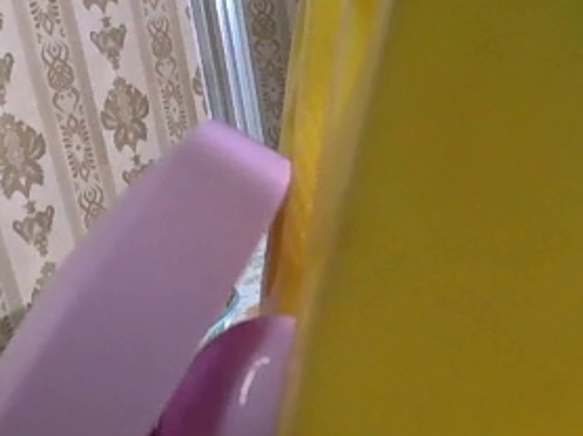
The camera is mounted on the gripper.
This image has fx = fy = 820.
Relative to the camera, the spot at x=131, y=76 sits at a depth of 32.1 inches.
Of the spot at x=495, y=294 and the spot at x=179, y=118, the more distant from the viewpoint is the spot at x=179, y=118.
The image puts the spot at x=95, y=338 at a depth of 1.7 inches.
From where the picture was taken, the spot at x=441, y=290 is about 1.6 inches away.
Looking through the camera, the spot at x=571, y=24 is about 1.3 inches away.
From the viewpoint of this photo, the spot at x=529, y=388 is 1.6 inches away.
